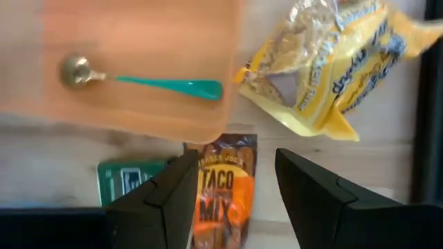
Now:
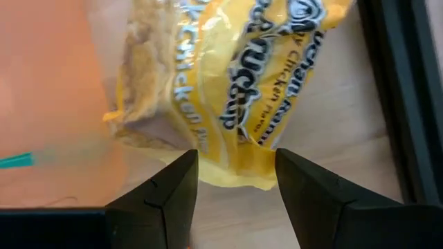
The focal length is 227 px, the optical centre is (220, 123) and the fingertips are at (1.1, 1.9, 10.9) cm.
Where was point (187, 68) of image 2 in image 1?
[327, 53]
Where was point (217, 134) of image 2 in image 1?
[322, 95]
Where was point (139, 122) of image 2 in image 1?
[277, 76]
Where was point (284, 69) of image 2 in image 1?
[369, 72]
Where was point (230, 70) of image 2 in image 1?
[352, 59]
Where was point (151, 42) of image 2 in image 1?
[303, 35]
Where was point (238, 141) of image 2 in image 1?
[332, 105]
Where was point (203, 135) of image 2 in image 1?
[311, 95]
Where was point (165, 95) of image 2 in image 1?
[307, 63]
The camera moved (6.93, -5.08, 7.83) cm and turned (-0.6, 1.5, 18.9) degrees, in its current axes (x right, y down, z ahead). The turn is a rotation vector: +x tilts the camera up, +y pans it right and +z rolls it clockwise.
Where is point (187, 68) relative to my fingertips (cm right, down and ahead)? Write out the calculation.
Match in image 1: (327, 53)
Lens distortion: small
Corrected for the turn = (327, 53) rotated by (0.6, -1.5, -18.9) degrees = (292, 21)
Disparity in x = 292 − 187 = 105 px
Pixels from centre = 292 − 220 = 72 px
Depth = (focal length × move right − pixels from centre × move ahead) / disparity = (227 × 6.93 − 72 × 7.83) / 105 = (1573.11 − 563.76) / 105 = 1009.35 / 105 = 9.6 cm
Right of the camera = (x − centre x) × depth / focal length = (187 − 220) × 9.6 / 227 = -1.4 cm
Down from the camera = (y − centre y) × depth / focal length = (68 − 123) × 9.6 / 227 = -2.3 cm
From the fingertips = (right, down, depth) − fingertips = (-1.4, -2.3, 9.6) − (1.1, 1.9, 10.9) = (-2.5, -4.2, -1.3) cm
Would closing now pinch that exact spot? no
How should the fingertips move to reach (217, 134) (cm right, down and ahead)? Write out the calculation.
Match in image 1: (322, 95)
Lens distortion: small
Corrected for the turn = (322, 95) rotated by (0.6, -1.5, -18.9) degrees = (300, 63)
Disparity in x = 300 − 217 = 83 px
Pixels from centre = 300 − 220 = 80 px
Depth = (focal length × move right − pixels from centre × move ahead) / disparity = (227 × 6.93 − 80 × 7.83) / 83 = (1573.11 − 626.4) / 83 = 946.71 / 83 = 11.4 cm
Right of the camera = (x − centre x) × depth / focal length = (217 − 220) × 11.4 / 227 = -0.2 cm
Down from the camera = (y − centre y) × depth / focal length = (134 − 123) × 11.4 / 227 = 0.6 cm
From the fingertips = (right, down, depth) − fingertips = (-0.2, 0.6, 11.4) − (1.1, 1.9, 10.9) = (-1.3, -1.3, 0.5) cm
Would closing now pinch that exact spot? maybe
